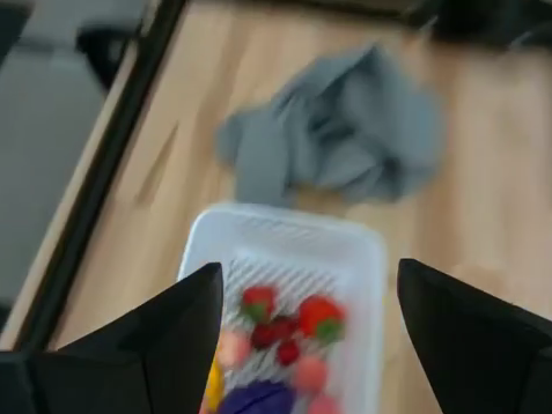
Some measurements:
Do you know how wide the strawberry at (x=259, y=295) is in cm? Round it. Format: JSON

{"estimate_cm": 3}

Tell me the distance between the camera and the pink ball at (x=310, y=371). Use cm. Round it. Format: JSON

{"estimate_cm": 31}

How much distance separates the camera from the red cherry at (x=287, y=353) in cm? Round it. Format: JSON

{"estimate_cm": 32}

